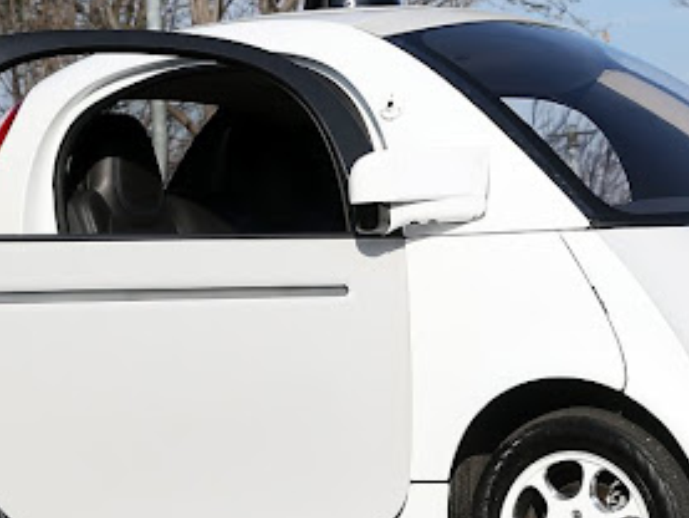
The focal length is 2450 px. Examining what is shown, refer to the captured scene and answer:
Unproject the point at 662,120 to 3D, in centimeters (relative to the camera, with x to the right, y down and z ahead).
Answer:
(91, -40, 696)

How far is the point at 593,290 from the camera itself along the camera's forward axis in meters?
6.22

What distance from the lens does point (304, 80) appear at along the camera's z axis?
6.60m

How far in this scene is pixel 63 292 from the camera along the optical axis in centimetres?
615

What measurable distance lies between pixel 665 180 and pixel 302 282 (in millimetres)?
1062

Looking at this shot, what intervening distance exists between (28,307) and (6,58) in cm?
65

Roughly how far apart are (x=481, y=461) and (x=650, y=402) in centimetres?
56

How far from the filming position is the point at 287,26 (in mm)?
7096

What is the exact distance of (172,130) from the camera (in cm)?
931

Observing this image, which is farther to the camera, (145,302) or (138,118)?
(138,118)

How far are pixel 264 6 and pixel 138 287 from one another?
1902cm

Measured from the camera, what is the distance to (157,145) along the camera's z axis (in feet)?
24.8

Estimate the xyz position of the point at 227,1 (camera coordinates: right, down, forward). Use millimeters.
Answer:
(-1219, -2695, 25805)

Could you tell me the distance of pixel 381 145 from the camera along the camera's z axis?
6666 millimetres

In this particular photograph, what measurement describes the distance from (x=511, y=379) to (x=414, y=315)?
0.33 meters

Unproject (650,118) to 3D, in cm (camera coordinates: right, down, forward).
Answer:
(87, -40, 694)

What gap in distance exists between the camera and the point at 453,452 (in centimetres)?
642

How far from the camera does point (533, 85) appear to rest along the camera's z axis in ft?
22.5

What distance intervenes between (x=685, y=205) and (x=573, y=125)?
0.41m
